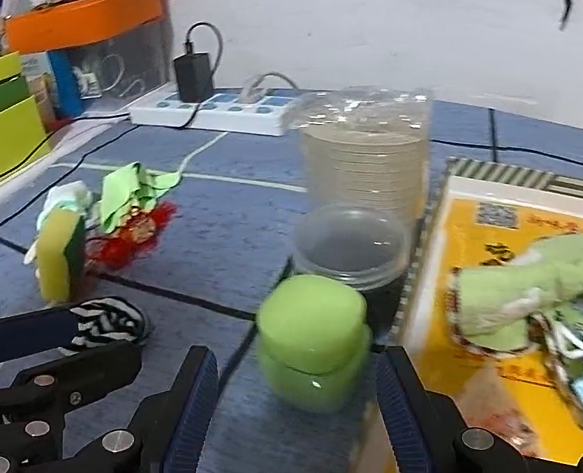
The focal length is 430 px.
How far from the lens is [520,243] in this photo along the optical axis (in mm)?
309

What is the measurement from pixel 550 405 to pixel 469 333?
0.07 metres

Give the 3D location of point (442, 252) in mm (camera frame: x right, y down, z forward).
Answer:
(115, 12, 314)

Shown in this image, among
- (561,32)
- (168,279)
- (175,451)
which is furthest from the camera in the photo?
(561,32)

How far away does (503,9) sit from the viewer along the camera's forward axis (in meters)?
0.51

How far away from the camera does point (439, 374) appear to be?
22.8 centimetres

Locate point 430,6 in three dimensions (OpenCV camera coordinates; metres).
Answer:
(0.208, -0.349, 0.558)

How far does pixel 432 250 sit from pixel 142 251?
236 mm

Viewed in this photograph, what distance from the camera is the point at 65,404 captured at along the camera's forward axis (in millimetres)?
119

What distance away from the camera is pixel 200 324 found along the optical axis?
28.0 centimetres

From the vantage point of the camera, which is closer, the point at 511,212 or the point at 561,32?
the point at 511,212

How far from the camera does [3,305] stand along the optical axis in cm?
30.4

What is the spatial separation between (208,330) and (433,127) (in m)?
0.38

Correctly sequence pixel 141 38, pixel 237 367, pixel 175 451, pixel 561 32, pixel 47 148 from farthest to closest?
pixel 141 38
pixel 47 148
pixel 561 32
pixel 237 367
pixel 175 451

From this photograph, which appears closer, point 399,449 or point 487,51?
point 399,449

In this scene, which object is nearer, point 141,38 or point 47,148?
point 47,148

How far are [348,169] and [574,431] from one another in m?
0.21

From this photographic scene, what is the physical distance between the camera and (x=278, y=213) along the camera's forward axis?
0.38 metres

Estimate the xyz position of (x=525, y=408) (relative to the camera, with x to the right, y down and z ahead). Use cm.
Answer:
(12.9, 9.4, 19.8)

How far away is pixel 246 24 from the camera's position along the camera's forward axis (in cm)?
69.7

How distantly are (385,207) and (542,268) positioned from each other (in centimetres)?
11.1

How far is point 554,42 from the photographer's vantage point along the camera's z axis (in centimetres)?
49.9

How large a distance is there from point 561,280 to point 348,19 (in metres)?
0.58
